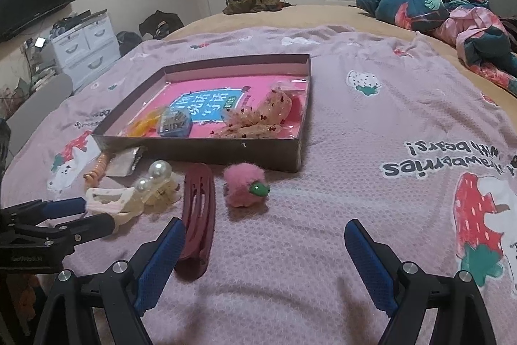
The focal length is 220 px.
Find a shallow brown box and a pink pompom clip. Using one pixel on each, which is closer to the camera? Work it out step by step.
Shallow brown box: at (271, 154), depth ≈ 20.4 cm
Pink pompom clip: at (248, 188), depth ≈ 17.0 cm
Depths: 17.0 < 20.4
Closer to the camera: pink pompom clip
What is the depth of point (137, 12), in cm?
168.3
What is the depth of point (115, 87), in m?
0.466
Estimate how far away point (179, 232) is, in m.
0.102
